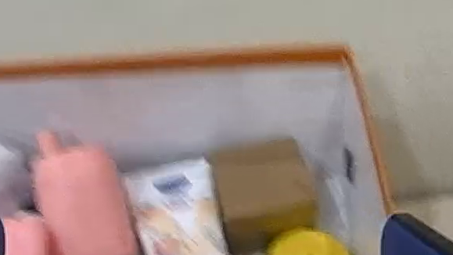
Question: Which way should the camera turn, left or right, for the pink bottle at (80, 195) to still be visible after whatever is at the centre of the current view has left the frame?
Answer: Left

Question: Which half of the photo should I crop off to remove the pink bottle at (80, 195), right or left?
Answer: Left

